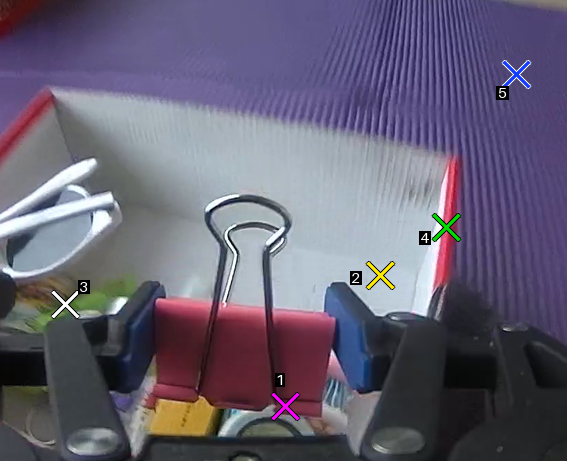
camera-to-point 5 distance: 58.3 cm
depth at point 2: 35.0 cm
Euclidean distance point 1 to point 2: 23.7 cm
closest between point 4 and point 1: point 1
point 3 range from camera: 29.4 cm
